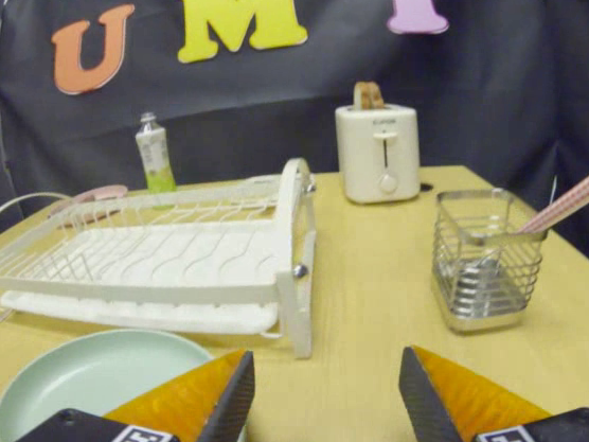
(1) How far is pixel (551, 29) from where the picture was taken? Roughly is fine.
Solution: approx. 61 cm
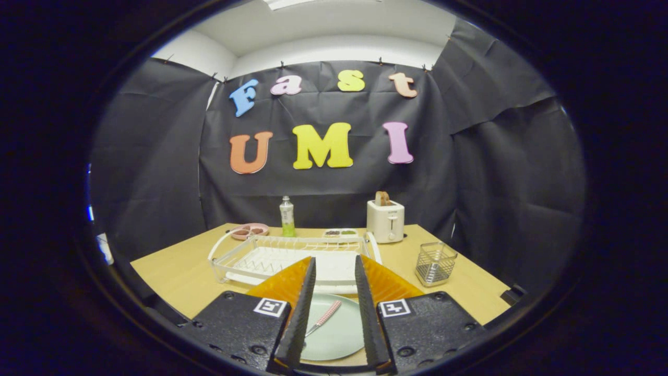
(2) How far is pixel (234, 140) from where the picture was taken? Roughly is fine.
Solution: approx. 90 cm
